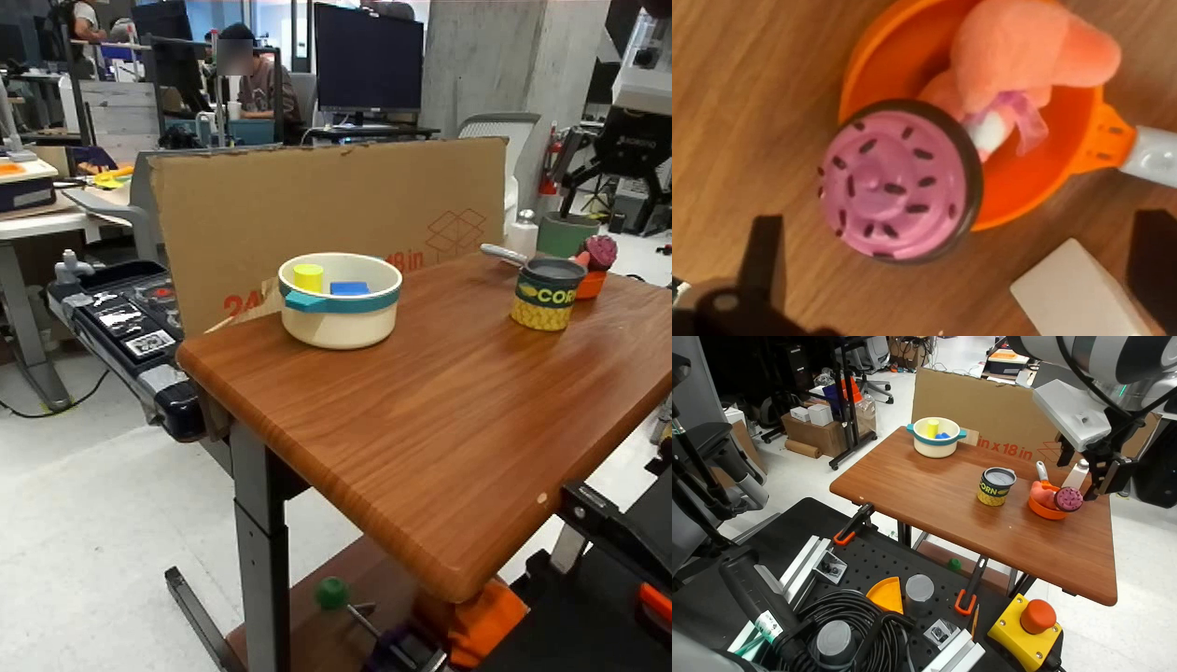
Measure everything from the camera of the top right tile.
Can I get the width of the magenta plush toy at (889, 181) in mm? -> about 46 mm
What's the 3D distance the salmon plush toy at (1012, 51) to the magenta plush toy at (889, 181) in mm? -> about 52 mm
